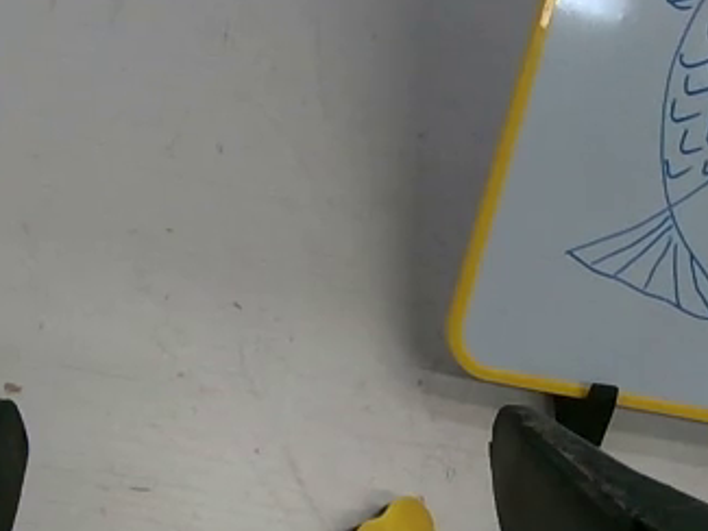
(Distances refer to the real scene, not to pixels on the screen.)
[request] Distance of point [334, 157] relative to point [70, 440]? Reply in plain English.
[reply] Around 19.4 centimetres.
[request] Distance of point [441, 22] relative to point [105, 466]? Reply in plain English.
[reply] Around 31.3 centimetres.
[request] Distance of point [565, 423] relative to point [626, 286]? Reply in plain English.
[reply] Around 7.2 centimetres.
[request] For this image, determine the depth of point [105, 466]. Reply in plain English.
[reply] Estimated at 34.3 centimetres.
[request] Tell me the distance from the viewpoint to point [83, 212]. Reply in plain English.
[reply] The depth is 38.3 centimetres.
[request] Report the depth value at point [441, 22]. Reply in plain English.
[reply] Roughly 50.4 centimetres.
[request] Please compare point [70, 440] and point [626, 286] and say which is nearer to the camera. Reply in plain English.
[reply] The nearer one is point [70, 440].
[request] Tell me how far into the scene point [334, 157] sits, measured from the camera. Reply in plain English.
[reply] Point [334, 157] sits about 44.3 centimetres away.
